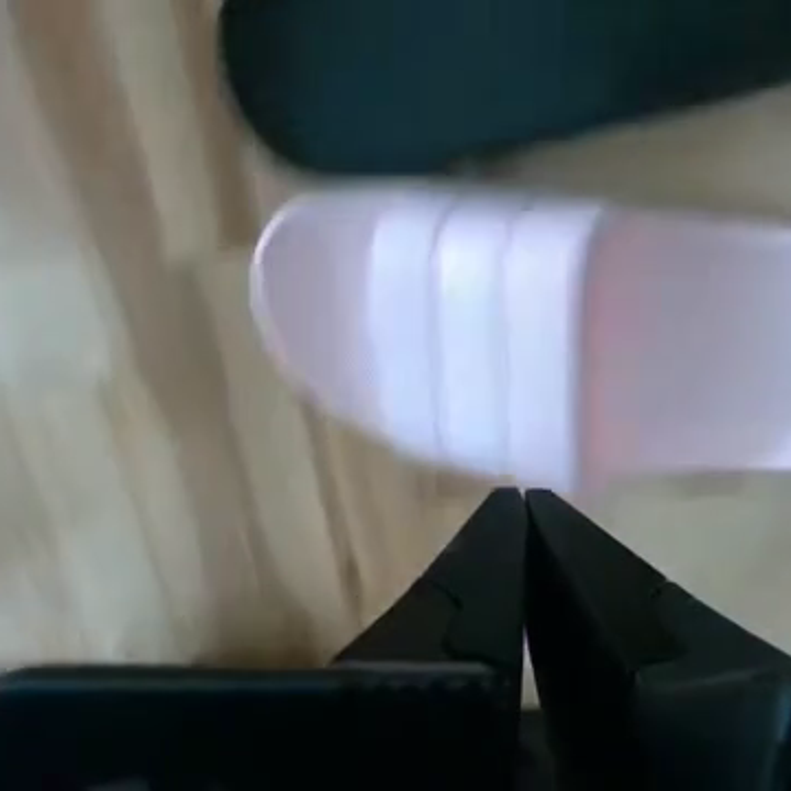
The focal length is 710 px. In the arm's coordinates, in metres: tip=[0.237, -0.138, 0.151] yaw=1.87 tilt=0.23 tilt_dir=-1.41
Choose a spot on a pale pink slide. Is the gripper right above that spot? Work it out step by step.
Pale pink slide: at (574, 343)
Where the gripper would land: (594, 333)
Offset right in the image: about -0.006 m
Offset up in the image: about -0.003 m
Image right, in the arm's axes = (cos(yaw), sin(yaw)) = (cos(1.87), sin(1.87)) = (-0.295, 0.956)
Image up, in the arm's axes = (-sin(yaw), cos(yaw)) = (-0.956, -0.295)
Move = offset right * image right + offset up * image up = -0.006 * (-0.295, 0.956) + (-0.003) * (-0.956, -0.295) = (0.005, -0.005) m
Goal = tip + move = (0.237, -0.138) + (0.005, -0.005) = (0.242, -0.143) m
Length of the move = sqrt(0.005^2 + (-0.005)^2) = 0.007 m
Lined up (within 0.02 m)? 0.007 < 0.02, so yes
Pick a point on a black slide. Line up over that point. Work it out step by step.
Black slide: at (387, 86)
Where the gripper would land: (594, 333)
Offset right in the image: about -0.069 m
Offset up in the image: about 0.078 m
Image right, in the arm's axes = (cos(yaw), sin(yaw)) = (cos(1.87), sin(1.87)) = (-0.295, 0.956)
Image up, in the arm's axes = (-sin(yaw), cos(yaw)) = (-0.956, -0.295)
Move = offset right * image right + offset up * image up = -0.069 * (-0.295, 0.956) + 0.078 * (-0.956, -0.295) = (-0.054, -0.089) m
Goal = tip + move = (0.237, -0.138) + (-0.054, -0.089) = (0.183, -0.227) m
Length of the move = sqrt((-0.054)^2 + (-0.089)^2) = 0.104 m
Lined up before moving (within 0.02 m)? 0.104 >= 0.02, so no
